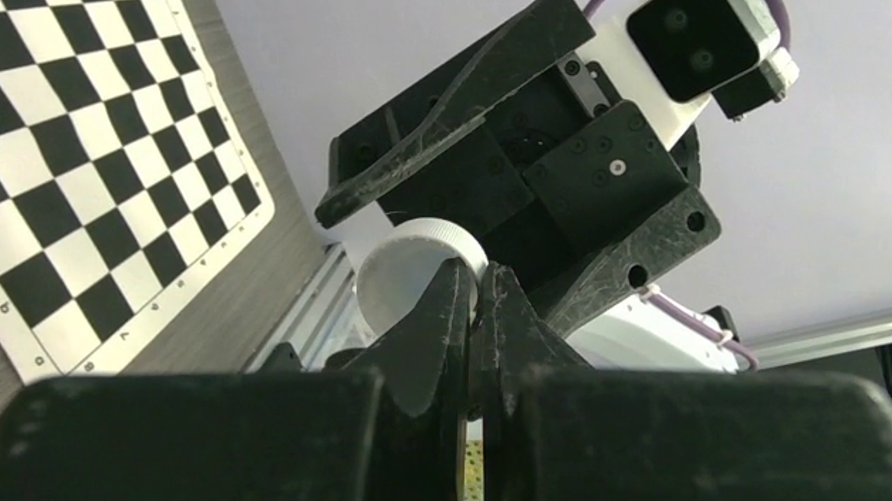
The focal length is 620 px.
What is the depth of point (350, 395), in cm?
3.5
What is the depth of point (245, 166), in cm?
64.2
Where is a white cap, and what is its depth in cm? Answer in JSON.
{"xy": [425, 241], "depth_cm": 14.1}
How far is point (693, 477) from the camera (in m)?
0.031
